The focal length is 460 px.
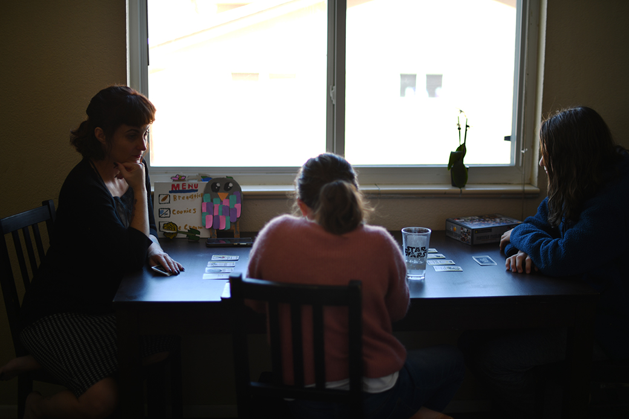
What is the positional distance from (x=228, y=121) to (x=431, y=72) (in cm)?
98

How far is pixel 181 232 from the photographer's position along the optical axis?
1920 millimetres

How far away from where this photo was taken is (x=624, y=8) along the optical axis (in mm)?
2014

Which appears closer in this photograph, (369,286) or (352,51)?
(369,286)

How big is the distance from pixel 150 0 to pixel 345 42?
2.92 ft

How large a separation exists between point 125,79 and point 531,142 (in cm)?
185

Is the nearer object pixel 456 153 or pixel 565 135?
pixel 565 135

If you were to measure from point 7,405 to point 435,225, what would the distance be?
207 centimetres

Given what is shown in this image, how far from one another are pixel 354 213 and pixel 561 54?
5.19 feet

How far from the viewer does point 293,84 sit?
213cm

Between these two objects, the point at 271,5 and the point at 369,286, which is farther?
the point at 271,5

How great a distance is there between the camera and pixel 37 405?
1.37 meters

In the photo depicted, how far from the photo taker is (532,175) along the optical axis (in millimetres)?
2180

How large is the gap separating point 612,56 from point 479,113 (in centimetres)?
60

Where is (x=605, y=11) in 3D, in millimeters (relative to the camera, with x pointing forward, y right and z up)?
(2016, 1279, 870)

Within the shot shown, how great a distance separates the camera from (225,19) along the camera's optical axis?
81.8 inches

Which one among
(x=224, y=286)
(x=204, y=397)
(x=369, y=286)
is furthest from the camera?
(x=204, y=397)

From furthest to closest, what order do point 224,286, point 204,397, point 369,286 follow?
point 204,397, point 224,286, point 369,286

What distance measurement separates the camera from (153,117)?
5.31ft

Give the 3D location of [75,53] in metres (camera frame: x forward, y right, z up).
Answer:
(1.90, -0.99, 0.65)

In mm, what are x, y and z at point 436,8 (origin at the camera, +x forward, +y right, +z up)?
(2127, 568, 932)

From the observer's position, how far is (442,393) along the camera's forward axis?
130 cm

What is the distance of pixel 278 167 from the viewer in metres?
2.17
